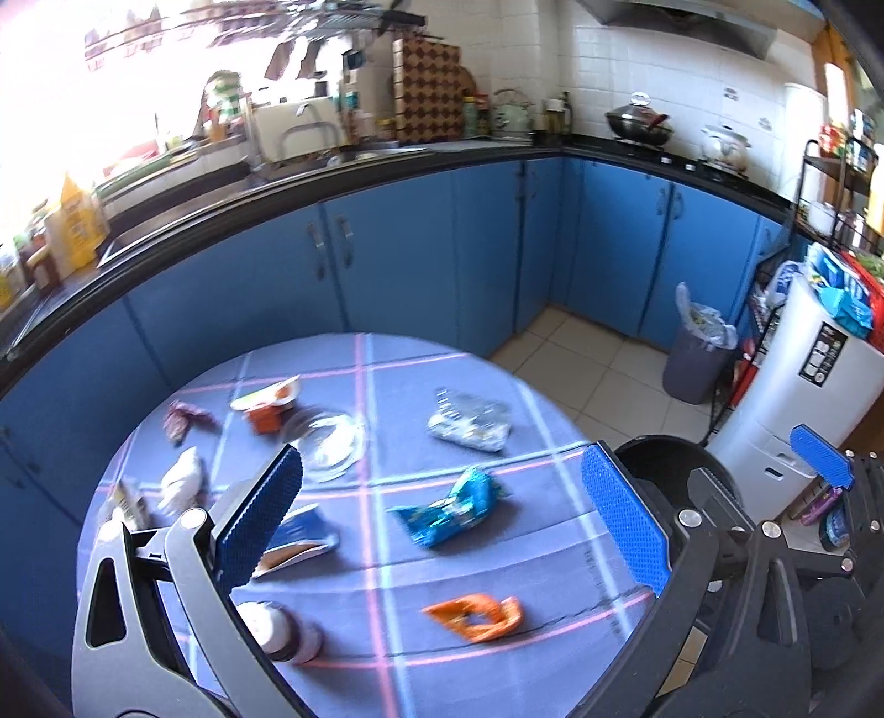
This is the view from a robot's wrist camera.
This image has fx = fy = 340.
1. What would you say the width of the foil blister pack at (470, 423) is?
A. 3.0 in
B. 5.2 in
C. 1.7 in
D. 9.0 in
A.
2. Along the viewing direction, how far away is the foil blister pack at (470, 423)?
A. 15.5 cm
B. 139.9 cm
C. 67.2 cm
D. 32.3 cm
D.
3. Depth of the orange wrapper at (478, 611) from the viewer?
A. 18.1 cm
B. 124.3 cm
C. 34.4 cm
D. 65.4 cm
A.
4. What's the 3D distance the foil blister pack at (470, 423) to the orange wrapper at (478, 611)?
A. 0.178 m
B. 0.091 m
A.
